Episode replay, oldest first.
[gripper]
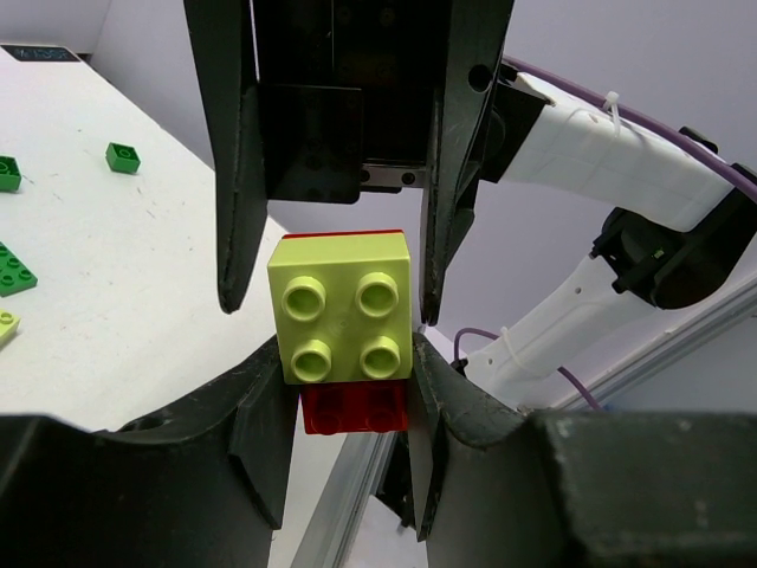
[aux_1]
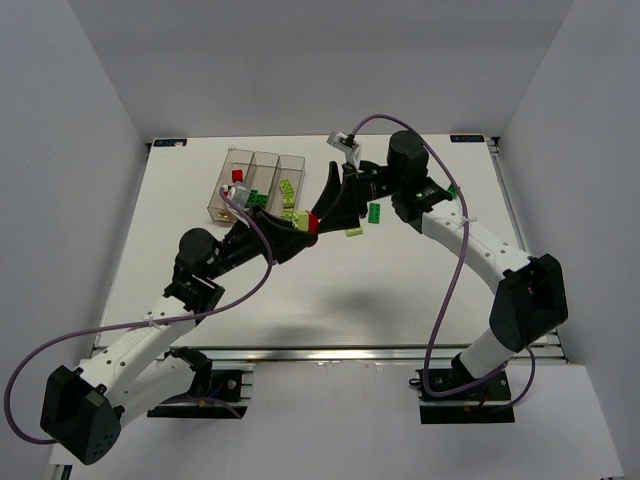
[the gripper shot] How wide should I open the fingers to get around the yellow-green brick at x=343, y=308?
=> Approximately 0.031 m.
